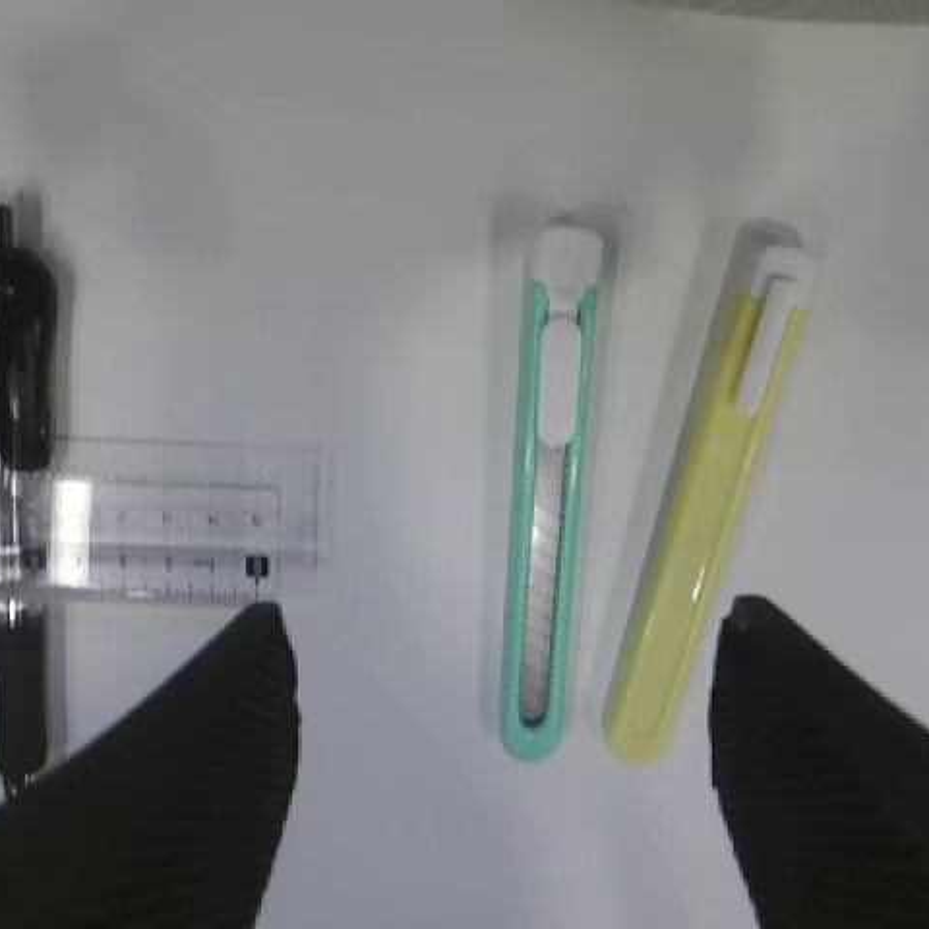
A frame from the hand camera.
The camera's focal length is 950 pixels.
The yellow knife at pixel (x=707, y=494), length end to end? A rough figure will do. Spell it out.

one hundred twenty-eight millimetres

What's the distance to the yellow knife at pixel (x=707, y=494) from the camera position? A rough figure will do. Spell it out.

two hundred twenty millimetres

What width must the gripper clear to close on the yellow knife at pixel (x=707, y=494)? A rough figure will do. Spell it out.

sixteen millimetres

Camera distance of the teal knife at pixel (x=546, y=494)? A rough figure will do. Spell it out.

two hundred twenty-five millimetres

